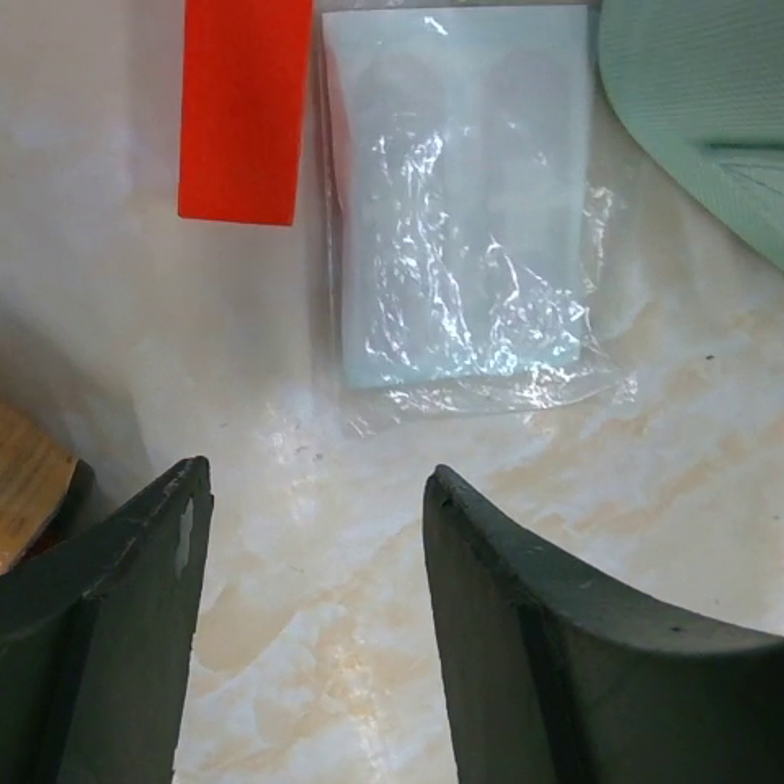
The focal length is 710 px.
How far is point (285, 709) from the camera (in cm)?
23.4
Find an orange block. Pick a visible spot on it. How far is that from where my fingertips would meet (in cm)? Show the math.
Where the fingertips would meet: at (310, 484), depth ≈ 14.9 cm
Orange block: at (244, 33), depth ≈ 14.0 cm
Ahead = object depth − fingertip depth = 14.0 − 14.9 = -0.9 cm
Right of the fingertips ≈ -1.3 cm
Down from the fingertips ≈ -9.1 cm
Straight-line distance = √(ahead² + right² + down²) = √((-0.9)² + (-1.3)² + (-9.1)²) = 9.2 cm
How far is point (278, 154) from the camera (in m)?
0.15
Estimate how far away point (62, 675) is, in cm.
6.3
